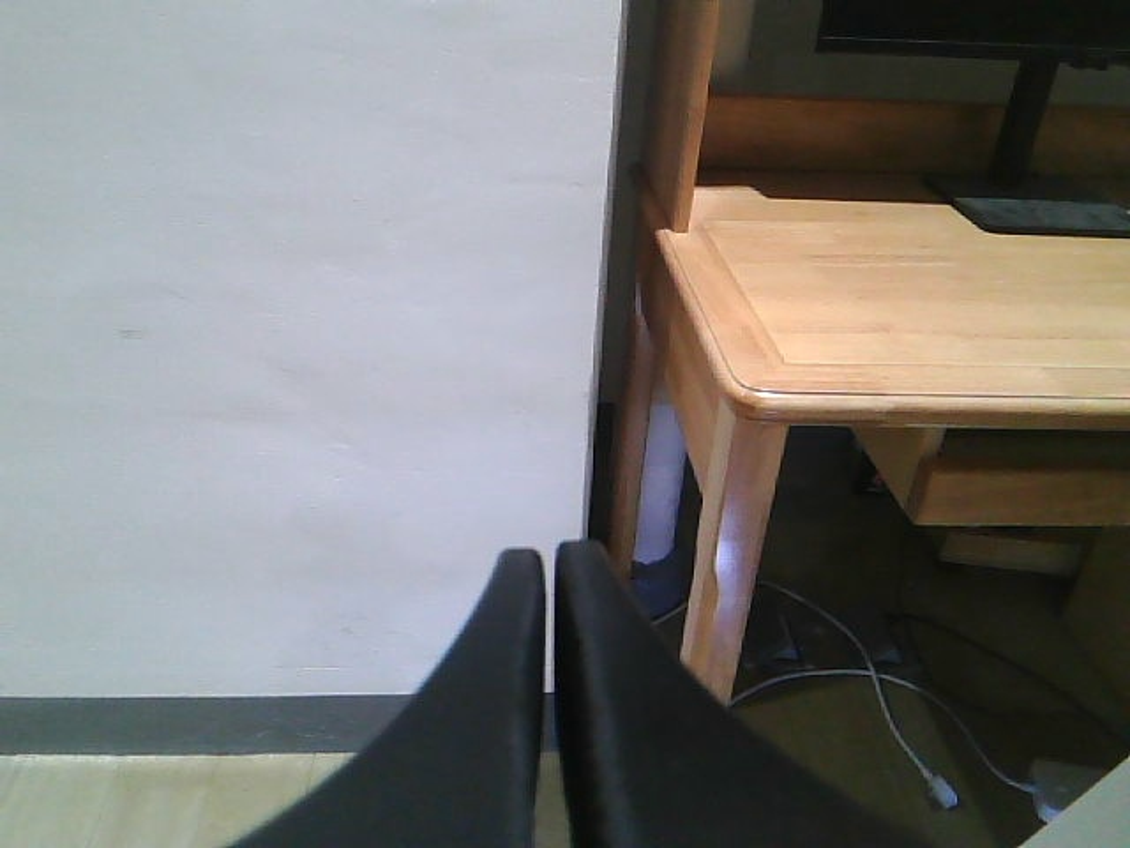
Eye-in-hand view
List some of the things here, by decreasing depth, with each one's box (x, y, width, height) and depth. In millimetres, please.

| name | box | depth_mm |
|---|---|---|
| white cable | [757, 579, 200, 230] | 1150 |
| black monitor | [817, 0, 313, 237] | 806 |

